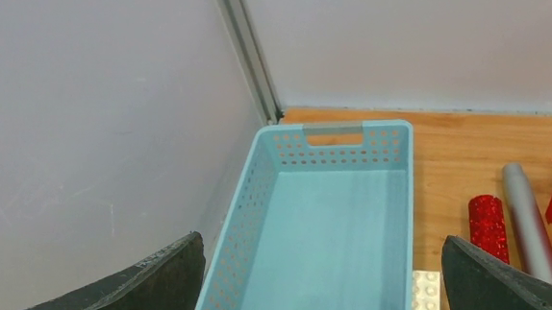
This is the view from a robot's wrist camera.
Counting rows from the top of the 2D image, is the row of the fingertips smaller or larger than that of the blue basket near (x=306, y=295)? Smaller
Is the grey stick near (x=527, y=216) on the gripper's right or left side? Right
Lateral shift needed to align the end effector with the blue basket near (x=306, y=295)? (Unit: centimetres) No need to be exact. Left 2 centimetres
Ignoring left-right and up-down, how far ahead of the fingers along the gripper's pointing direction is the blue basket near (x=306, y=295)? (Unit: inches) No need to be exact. 5 inches
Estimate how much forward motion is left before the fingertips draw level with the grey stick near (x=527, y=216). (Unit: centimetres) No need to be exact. 20 centimetres
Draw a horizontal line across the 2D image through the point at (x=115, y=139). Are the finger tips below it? Yes
